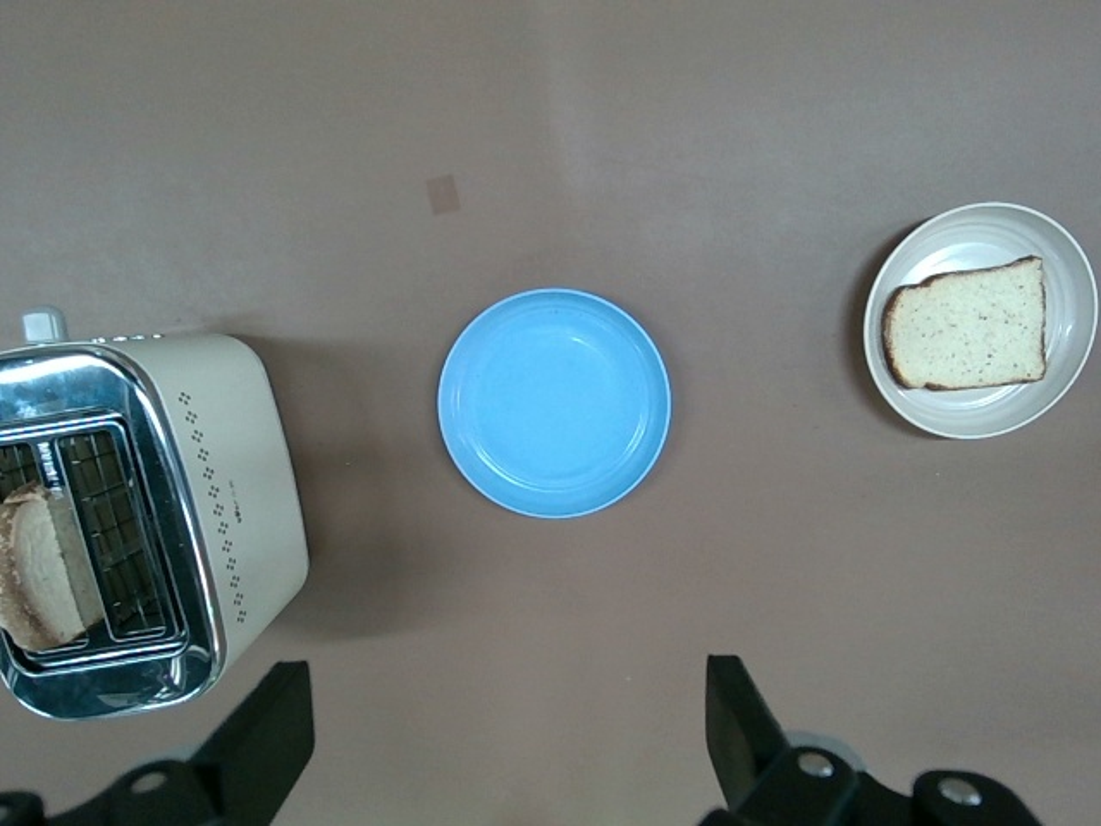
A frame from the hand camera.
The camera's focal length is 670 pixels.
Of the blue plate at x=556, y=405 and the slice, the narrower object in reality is the slice.
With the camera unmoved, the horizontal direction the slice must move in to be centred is left.
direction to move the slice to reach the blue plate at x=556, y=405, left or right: left
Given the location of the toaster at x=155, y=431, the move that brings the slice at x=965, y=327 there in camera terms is 60.2 cm left, 8.6 cm down and 15.0 cm back.
